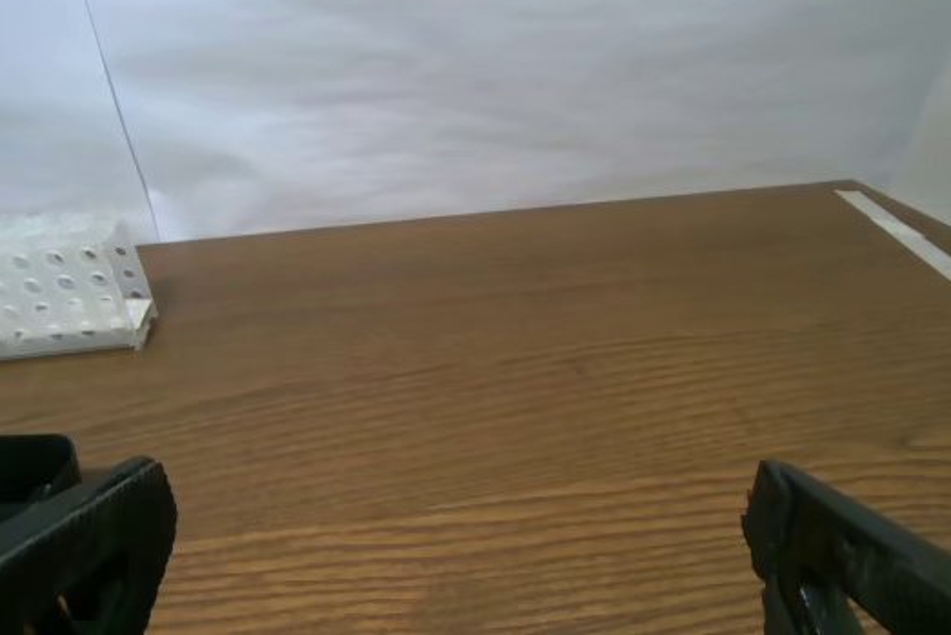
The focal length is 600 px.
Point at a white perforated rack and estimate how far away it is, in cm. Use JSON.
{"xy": [6, 288], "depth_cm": 41.4}
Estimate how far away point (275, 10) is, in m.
0.515
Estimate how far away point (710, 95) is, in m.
0.605
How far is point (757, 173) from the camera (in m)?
0.662
